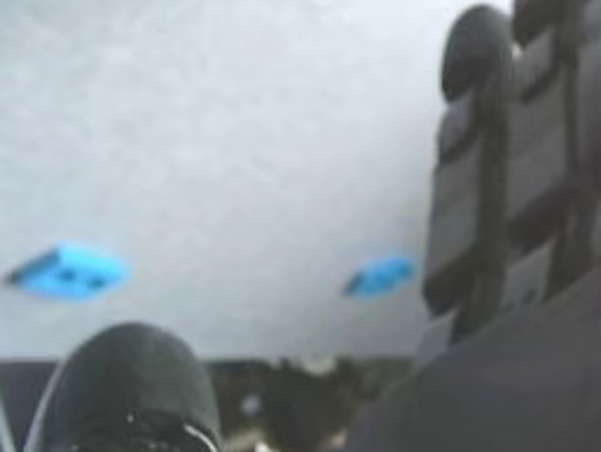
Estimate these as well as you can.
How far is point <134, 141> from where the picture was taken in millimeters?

325

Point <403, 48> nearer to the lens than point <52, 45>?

No

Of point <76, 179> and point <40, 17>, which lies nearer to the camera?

point <40, 17>

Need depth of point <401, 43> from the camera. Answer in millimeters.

326

